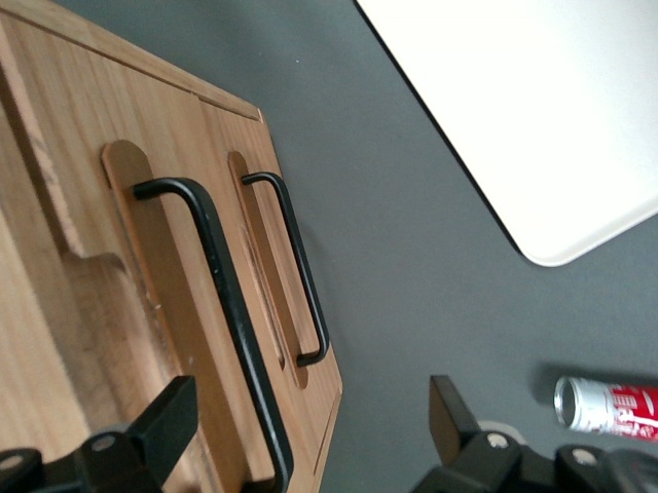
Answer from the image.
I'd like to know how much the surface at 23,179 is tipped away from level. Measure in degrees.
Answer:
90
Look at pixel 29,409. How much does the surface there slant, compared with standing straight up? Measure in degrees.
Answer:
85
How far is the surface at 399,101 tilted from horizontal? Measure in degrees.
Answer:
0
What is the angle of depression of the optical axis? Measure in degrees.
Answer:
75
